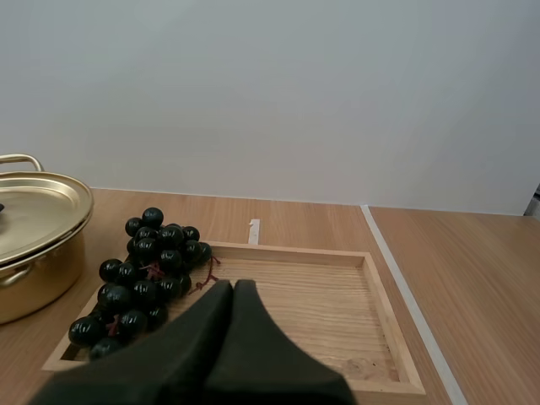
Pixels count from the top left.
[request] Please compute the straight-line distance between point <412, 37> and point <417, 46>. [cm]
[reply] Roughly 1.3 cm.
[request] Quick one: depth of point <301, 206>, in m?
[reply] I'd say 0.492 m.
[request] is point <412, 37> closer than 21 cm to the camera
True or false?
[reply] false
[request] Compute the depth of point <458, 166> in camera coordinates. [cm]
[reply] Somewhere near 47.5 cm.
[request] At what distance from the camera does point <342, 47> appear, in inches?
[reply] 15.6 in or so.
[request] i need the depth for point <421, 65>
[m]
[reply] 0.406 m from the camera.
